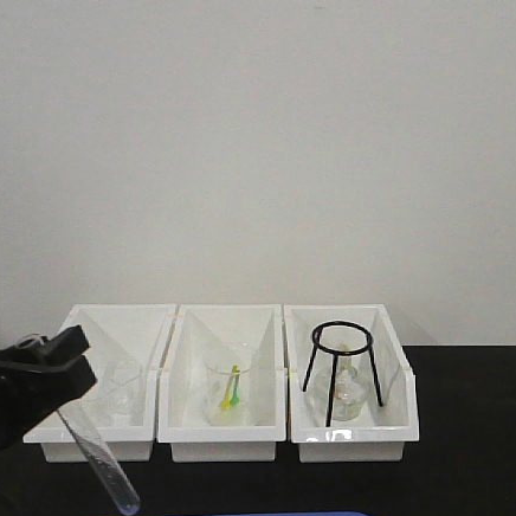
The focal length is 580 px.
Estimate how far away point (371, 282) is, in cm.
93.9
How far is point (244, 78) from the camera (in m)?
0.810
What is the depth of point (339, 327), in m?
0.888
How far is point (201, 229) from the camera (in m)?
0.900
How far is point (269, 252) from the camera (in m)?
0.920
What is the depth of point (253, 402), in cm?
83.9
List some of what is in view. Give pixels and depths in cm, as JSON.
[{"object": "black metal tripod stand", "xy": [316, 334], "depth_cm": 88.5}, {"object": "yellow green plastic spoons", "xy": [231, 398], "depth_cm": 82.2}, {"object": "glass beakers in left bin", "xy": [123, 371], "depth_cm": 90.3}, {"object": "glass beaker in middle bin", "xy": [220, 366], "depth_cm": 90.5}, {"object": "glass flask under tripod", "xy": [340, 393], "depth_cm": 81.4}]
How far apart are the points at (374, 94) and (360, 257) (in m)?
0.247
